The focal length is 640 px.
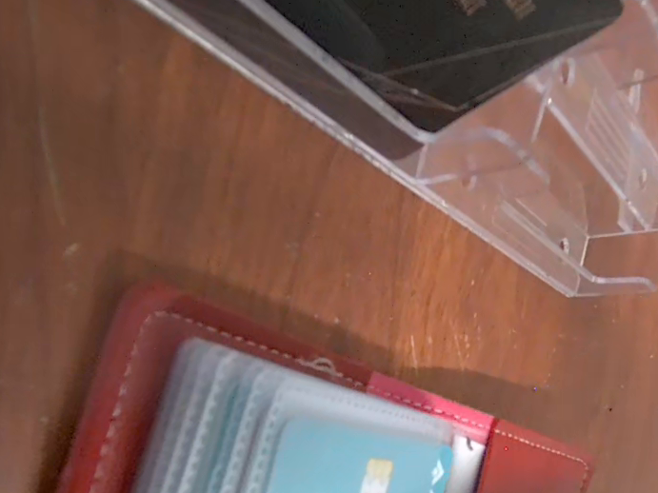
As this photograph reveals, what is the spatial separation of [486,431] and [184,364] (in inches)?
3.53

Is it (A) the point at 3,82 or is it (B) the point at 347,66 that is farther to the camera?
(B) the point at 347,66

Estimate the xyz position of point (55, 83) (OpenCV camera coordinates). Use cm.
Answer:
(-3.5, -1.9, 10.4)

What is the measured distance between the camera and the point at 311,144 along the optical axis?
13.5cm

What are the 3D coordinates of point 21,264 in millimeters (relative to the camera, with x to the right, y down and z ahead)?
(-40, 4, 101)

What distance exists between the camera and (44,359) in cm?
10.3

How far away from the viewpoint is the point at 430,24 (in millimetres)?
116

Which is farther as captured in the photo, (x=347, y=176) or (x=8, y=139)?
(x=347, y=176)

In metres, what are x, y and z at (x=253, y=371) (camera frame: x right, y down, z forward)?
(-0.011, 0.019, 0.105)

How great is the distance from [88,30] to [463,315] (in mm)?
105

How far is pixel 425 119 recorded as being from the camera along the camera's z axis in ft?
0.441

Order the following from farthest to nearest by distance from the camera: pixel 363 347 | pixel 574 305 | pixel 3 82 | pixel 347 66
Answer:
pixel 574 305
pixel 363 347
pixel 347 66
pixel 3 82

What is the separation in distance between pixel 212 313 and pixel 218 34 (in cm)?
4.2

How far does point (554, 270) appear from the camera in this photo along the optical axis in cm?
20.5

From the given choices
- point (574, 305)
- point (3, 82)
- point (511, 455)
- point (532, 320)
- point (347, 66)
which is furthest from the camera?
point (574, 305)

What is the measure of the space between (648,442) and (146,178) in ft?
0.958

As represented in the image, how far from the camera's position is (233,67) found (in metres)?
0.122

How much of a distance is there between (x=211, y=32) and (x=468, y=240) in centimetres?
8.4

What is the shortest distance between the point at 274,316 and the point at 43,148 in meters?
0.046

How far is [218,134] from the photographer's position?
0.121m

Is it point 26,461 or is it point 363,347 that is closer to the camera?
point 26,461

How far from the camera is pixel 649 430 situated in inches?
12.00

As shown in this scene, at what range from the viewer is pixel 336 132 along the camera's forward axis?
0.449ft
